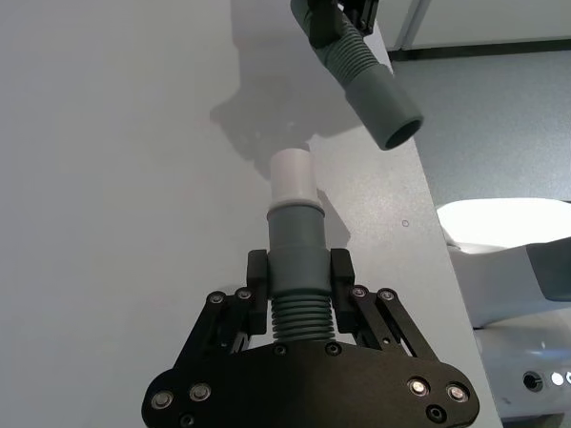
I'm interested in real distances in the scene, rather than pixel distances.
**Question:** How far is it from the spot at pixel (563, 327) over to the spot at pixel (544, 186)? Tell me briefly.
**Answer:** Looks like 597 millimeters.

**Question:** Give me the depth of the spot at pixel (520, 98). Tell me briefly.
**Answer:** Roughly 1314 millimeters from the viewpoint.

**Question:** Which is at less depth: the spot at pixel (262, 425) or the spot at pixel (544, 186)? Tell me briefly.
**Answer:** the spot at pixel (262, 425)

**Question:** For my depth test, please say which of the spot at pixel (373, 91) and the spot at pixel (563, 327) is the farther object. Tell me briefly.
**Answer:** That would be the spot at pixel (563, 327).

